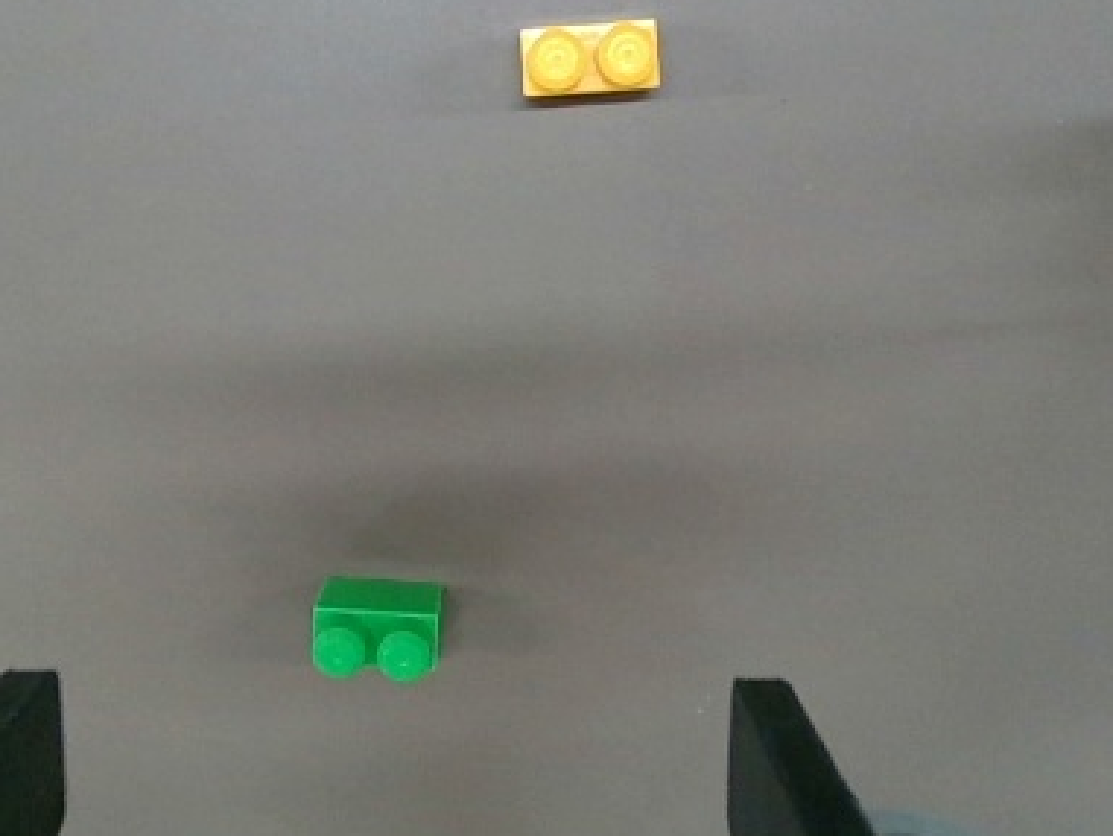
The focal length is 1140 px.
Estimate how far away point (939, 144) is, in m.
0.558
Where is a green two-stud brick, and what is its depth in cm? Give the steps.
Pixel: (378, 624)
Edge pixels: (313, 625), (438, 631)
Apparent size = sqrt((438 - 313)^2 + (631 - 625)^2) = 125 px
Real size: about 6.3 cm
Depth = focal length * real size / apparent size = 1140 * 6.3 / 125 = 57.5 cm
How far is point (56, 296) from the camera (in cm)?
58.0
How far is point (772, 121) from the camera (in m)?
0.558
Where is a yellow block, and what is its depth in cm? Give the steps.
Pixel: (612, 57)
Edge pixels: (525, 63), (659, 53)
Apparent size = sqrt((659 - 525)^2 + (63 - 53)^2) = 134 px
Real size: about 6.1 cm
Depth = focal length * real size / apparent size = 1140 * 6.1 / 134 = 51.9 cm
